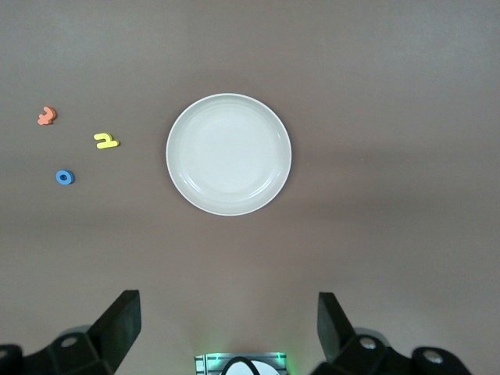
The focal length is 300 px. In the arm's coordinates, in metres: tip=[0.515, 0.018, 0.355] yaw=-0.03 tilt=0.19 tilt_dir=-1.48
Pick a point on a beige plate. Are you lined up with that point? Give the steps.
Beige plate: pixel (229, 153)
Spot straight below the gripper: (237, 160)
Error right in the image ≈ -0.013 m
Error up in the image ≈ 0.013 m
Image right, in the arm's axes = (cos(yaw), sin(yaw)) = (cos(-0.03), sin(-0.03)) = (1.000, -0.030)
Image up, in the arm's axes = (-sin(yaw), cos(yaw)) = (0.030, 1.000)
Move = error right * image right + error up * image up = -0.013 * (1.000, -0.030) + 0.013 * (0.030, 1.000) = (-0.013, 0.013) m
Goal = tip + move = (0.515, 0.018) + (-0.013, 0.013) = (0.502, 0.031) m
Distance to move = sqrt((-0.013)^2 + 0.013^2) = 0.018 m
Lined up (within 0.02 m)? 0.018 < 0.02, so yes
